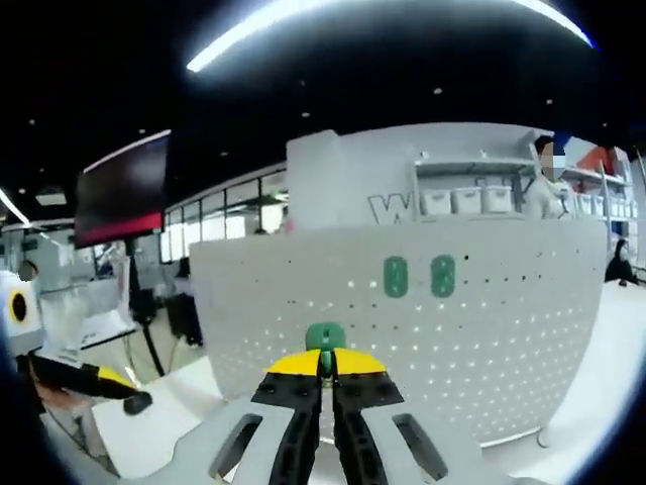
deeper object, point (505, 231) vs point (189, 321)	point (189, 321)
point (199, 212) observed depth	4.6 m
depth of point (407, 192)	2.5 m
depth of point (449, 213)	1.8 m
point (307, 241)/point (199, 105) closer to camera	point (307, 241)
